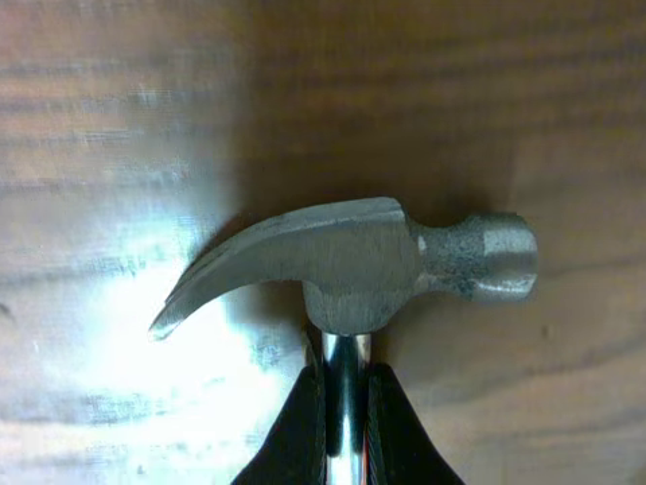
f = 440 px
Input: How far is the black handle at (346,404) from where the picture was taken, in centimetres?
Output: 8.8 centimetres.
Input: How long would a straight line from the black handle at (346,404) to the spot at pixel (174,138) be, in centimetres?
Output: 6.1 centimetres.
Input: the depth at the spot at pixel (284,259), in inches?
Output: 3.0 inches.
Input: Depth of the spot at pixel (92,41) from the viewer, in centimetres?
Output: 7.3 centimetres.
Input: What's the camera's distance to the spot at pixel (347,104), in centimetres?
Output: 7.6 centimetres.
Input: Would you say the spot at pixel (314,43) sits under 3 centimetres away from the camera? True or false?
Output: False.
